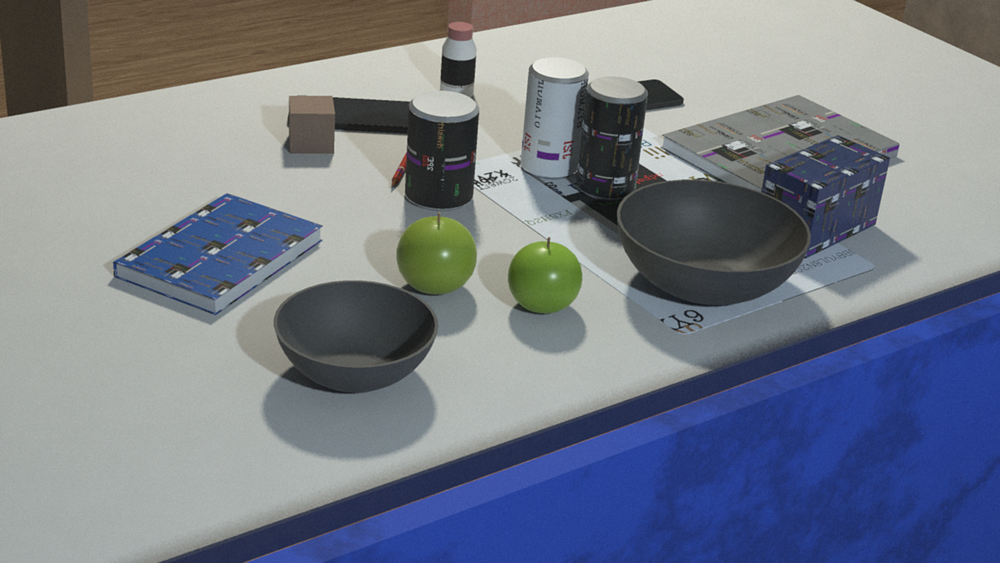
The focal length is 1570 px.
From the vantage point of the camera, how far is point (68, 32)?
317.3cm

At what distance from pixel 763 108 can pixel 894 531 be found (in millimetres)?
833

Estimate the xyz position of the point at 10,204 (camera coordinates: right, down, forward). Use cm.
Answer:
(-50.3, -7.9, 160.9)

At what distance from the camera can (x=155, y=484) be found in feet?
4.05

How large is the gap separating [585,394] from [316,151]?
0.53 metres

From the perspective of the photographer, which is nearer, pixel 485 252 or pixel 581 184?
pixel 485 252

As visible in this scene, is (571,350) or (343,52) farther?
(343,52)

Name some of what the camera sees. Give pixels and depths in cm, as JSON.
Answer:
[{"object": "bowl", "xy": [711, 239], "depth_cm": 162.0}, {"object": "block", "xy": [311, 124], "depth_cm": 174.3}]

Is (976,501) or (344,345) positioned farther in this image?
(344,345)

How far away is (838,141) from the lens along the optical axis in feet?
5.55

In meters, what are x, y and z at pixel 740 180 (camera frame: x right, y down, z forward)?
(0.269, -0.113, 1.753)

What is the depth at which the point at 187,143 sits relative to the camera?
5.775 ft

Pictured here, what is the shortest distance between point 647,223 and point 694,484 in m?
0.62

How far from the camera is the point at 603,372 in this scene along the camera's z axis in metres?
1.42

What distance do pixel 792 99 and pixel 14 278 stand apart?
3.193ft

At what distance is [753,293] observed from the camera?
4.880 feet

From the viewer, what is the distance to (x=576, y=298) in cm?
149.0

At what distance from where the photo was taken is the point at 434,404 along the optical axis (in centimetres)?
135.6
